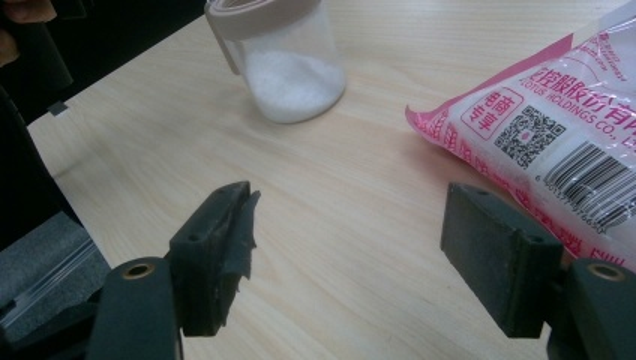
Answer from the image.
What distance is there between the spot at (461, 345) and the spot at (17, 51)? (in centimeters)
My estimate is 34.3 centimeters.
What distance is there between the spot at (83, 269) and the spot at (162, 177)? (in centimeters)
My estimate is 111.7 centimeters.
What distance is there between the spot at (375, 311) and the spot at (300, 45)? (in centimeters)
My estimate is 17.5 centimeters.
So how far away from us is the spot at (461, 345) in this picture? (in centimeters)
Roughly 12.8 centimeters.
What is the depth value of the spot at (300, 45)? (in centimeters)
22.5 centimeters, roughly.
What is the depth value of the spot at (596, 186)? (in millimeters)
It's 111 millimeters away.
